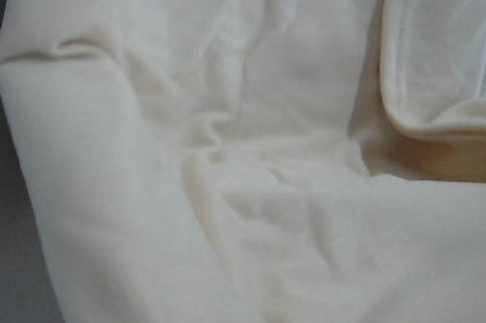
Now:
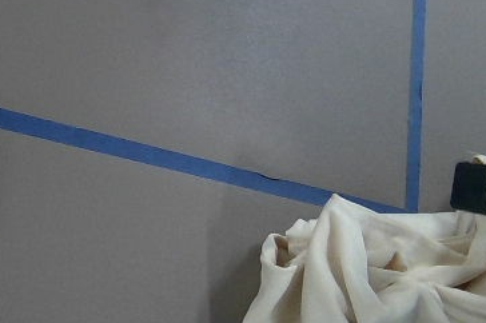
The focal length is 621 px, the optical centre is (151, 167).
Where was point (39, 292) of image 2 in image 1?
out of view
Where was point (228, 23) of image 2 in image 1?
out of view
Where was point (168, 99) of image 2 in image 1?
out of view
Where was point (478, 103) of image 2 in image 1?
out of view
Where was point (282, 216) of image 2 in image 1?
out of view
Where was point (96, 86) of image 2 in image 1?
out of view
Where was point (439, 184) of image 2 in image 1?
out of view
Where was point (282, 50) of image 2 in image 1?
out of view
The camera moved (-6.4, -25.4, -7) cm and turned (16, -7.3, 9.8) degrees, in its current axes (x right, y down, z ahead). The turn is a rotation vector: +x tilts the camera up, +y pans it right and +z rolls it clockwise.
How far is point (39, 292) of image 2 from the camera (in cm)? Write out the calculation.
Same point in image 1: out of view, so can't triangulate
Estimated depth ≈ 29.5 cm
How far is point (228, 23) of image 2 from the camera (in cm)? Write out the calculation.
Same point in image 1: out of view, so can't triangulate
Estimated depth ≈ 35.5 cm
